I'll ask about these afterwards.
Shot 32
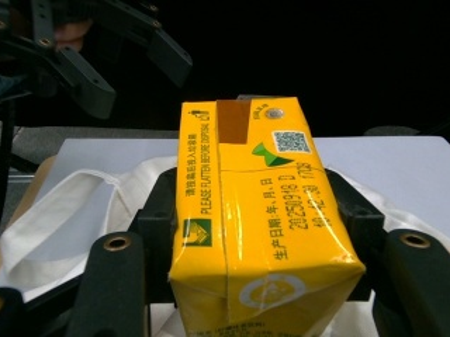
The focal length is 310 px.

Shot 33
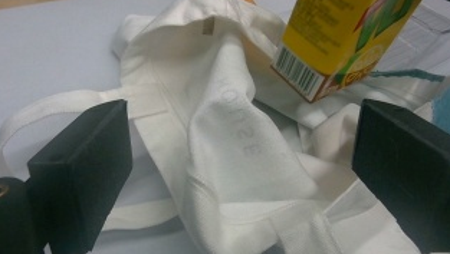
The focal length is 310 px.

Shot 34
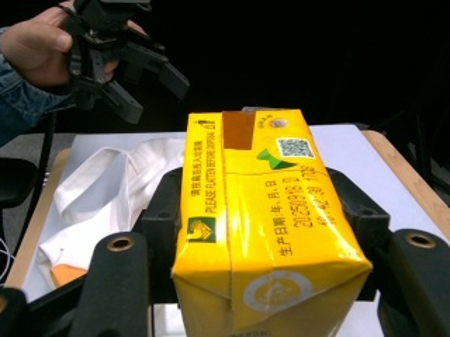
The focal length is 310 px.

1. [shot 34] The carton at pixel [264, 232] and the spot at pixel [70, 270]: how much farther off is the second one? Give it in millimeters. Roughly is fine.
That's about 212 mm.
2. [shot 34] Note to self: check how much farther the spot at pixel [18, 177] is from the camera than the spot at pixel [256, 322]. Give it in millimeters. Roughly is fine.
By about 352 mm.
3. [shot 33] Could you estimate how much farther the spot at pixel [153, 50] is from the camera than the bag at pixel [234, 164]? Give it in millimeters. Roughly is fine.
The gap is 55 mm.
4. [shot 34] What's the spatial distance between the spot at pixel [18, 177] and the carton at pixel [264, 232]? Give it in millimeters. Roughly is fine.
That's roughly 463 mm.
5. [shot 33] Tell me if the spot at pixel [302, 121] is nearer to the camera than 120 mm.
No.
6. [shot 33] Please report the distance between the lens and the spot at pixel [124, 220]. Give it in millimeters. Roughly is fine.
About 214 mm.
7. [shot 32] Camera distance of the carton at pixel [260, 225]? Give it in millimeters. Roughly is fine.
Somewhere near 66 mm.
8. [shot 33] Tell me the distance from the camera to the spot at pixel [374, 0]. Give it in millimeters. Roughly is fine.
The depth is 151 mm.
